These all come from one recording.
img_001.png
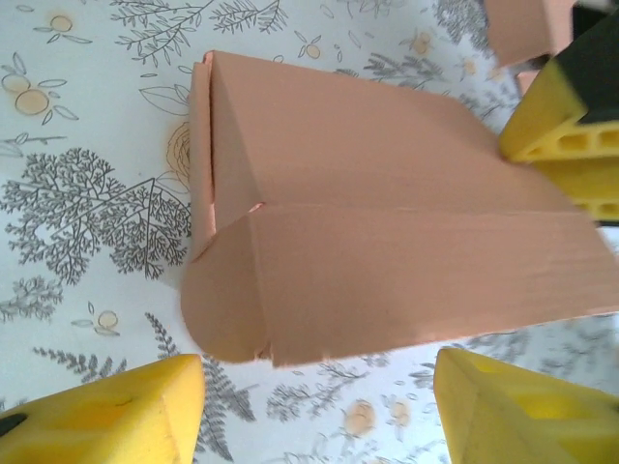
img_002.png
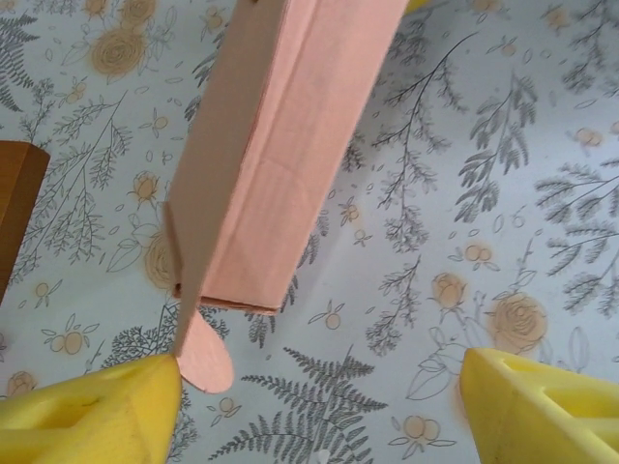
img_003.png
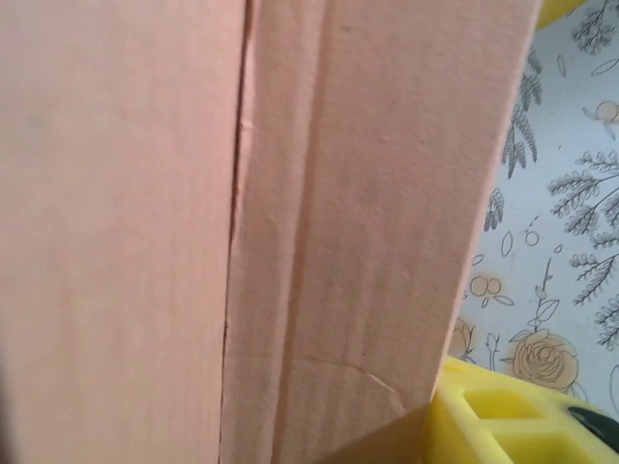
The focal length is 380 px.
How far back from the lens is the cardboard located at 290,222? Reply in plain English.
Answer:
The distance between the lens and the cardboard located at 290,222 is 0.062 metres.
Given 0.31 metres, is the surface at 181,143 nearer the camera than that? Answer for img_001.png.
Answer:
Yes.
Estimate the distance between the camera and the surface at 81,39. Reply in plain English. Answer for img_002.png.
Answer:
Looking through the camera, the surface at 81,39 is about 0.292 metres away.
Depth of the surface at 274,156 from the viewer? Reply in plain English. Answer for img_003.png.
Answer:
Along the camera's viewing axis, the surface at 274,156 is 0.061 metres out.
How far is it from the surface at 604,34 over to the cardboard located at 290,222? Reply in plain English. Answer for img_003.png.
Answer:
The surface at 604,34 and the cardboard located at 290,222 sit about 0.206 metres from each other.
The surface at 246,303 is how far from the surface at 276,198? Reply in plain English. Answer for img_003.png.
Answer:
In the real scene, the surface at 276,198 and the surface at 246,303 are separated by 0.018 metres, point to point.
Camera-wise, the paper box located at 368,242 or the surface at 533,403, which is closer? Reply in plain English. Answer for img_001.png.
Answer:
Looking at the paper box located at 368,242 and the surface at 533,403, what sits nearer the lens is the surface at 533,403.
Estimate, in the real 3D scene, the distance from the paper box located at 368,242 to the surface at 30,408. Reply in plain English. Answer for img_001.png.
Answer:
The segment joining the paper box located at 368,242 and the surface at 30,408 has a length of 0.080 metres.
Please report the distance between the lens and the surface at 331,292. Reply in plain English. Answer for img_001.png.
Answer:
The camera is separated from the surface at 331,292 by 0.091 metres.
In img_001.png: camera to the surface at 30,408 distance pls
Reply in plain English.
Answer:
The depth of the surface at 30,408 is 0.067 metres.
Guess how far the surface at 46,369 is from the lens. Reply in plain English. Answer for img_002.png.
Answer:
The surface at 46,369 appears at a camera distance of 0.221 metres.
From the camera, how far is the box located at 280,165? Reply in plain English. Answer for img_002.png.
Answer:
From where the picture was taken, the box located at 280,165 is about 0.118 metres away.
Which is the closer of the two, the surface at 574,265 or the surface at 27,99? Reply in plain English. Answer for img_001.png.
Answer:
Of the surface at 27,99 and the surface at 574,265, the one nearer the lens is the surface at 574,265.
